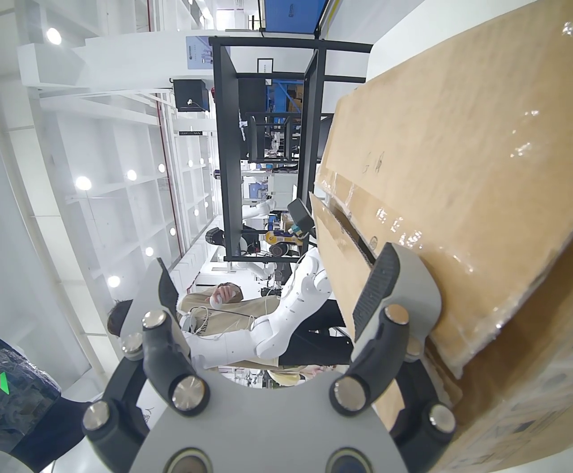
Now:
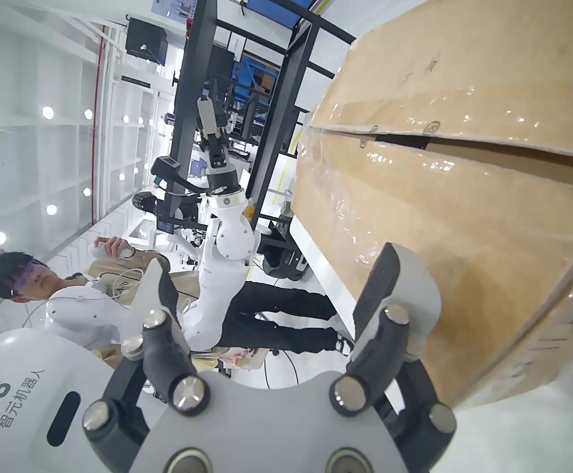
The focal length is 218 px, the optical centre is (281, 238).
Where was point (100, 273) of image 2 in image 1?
[190, 307]
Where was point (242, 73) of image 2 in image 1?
[276, 93]
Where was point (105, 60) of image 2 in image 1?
[164, 119]
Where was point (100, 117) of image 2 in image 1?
[171, 168]
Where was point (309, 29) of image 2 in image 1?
[317, 54]
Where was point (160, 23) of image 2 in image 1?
[197, 76]
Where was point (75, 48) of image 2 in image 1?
[139, 117]
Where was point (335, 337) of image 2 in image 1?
hidden
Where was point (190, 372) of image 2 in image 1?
on the gripper
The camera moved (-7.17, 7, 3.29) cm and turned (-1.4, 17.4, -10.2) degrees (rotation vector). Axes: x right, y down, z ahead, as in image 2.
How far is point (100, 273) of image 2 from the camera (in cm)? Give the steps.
In image 1: (190, 307)
Lens distortion: too large to triangulate
Depth ≈ 86.9 cm
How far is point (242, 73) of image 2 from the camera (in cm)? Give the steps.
In image 1: (276, 93)
Lens distortion: too large to triangulate
Depth ≈ 294.4 cm
